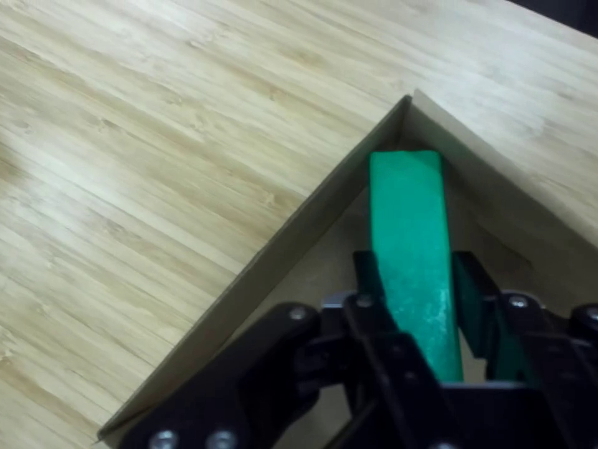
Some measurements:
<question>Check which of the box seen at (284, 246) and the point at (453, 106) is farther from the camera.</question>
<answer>point at (453, 106)</answer>
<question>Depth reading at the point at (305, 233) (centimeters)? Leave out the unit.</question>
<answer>20.5</answer>
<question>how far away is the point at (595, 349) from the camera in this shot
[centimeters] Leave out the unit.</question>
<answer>11.0</answer>
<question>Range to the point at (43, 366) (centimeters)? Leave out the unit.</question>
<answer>25.9</answer>
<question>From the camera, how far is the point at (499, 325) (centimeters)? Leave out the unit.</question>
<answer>11.9</answer>
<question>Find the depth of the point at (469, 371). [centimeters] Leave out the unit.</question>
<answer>22.0</answer>
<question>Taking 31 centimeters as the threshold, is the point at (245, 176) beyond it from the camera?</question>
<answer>Nope.</answer>
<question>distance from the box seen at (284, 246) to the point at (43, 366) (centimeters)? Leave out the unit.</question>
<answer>16.2</answer>
